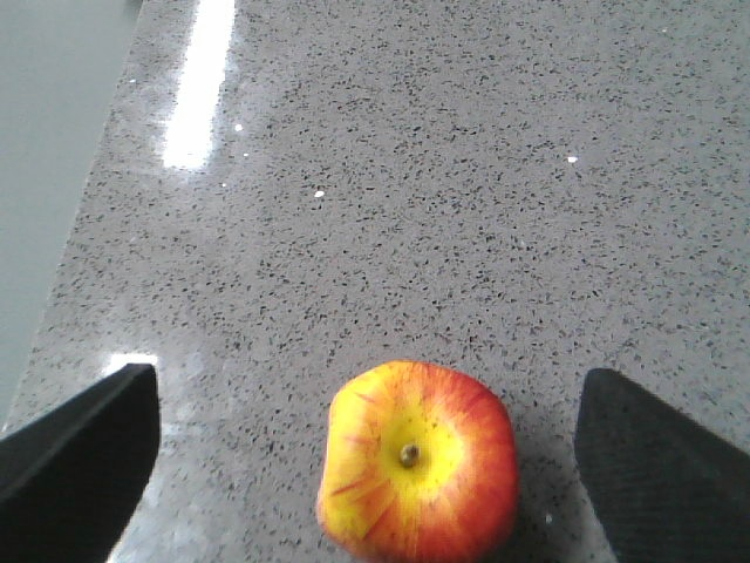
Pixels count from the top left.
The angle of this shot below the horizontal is 63°.
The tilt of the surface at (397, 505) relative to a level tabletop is 8°.
